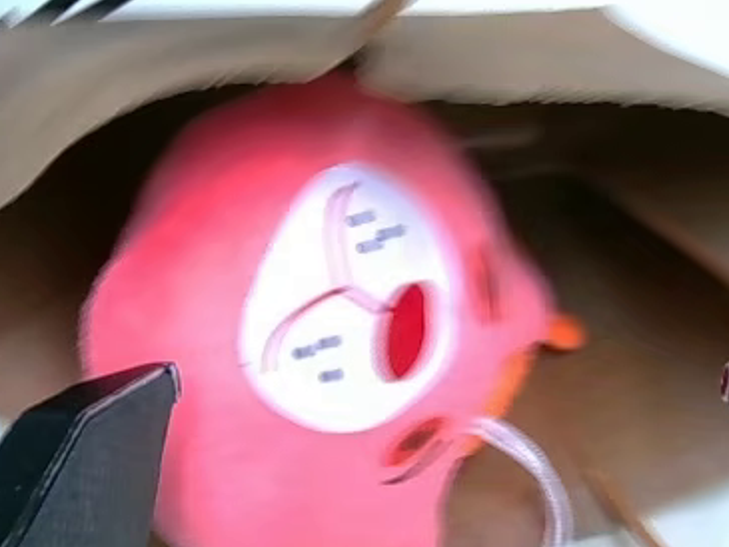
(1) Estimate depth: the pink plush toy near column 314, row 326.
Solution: Somewhere near 128 mm.
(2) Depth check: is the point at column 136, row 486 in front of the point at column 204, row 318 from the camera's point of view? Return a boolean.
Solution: True
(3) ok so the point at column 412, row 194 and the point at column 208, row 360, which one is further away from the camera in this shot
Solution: The point at column 412, row 194, I'd say.
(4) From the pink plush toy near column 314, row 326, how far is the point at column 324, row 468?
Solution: My estimate is 24 mm.
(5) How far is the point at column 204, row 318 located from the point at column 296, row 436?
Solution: approx 24 mm
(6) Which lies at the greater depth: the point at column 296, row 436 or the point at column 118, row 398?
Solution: The point at column 296, row 436 is the more distant one.
